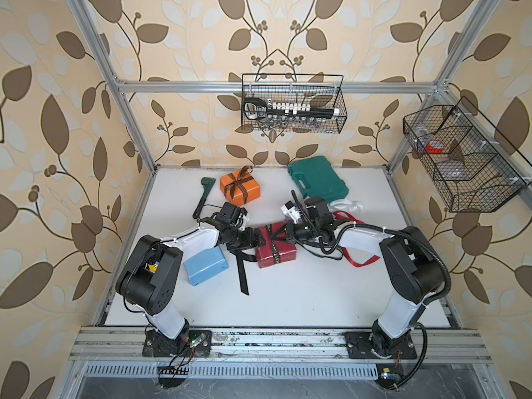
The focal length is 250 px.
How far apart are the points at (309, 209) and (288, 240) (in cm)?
11.8
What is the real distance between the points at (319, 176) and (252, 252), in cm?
46.8
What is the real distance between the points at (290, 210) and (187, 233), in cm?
39.9
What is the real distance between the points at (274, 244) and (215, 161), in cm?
56.2
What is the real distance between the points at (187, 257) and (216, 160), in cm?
74.9
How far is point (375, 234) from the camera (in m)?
0.573
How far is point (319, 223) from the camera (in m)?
0.754
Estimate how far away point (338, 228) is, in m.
0.689
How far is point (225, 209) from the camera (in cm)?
75.6
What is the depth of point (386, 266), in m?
0.521
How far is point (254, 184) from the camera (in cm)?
106.6
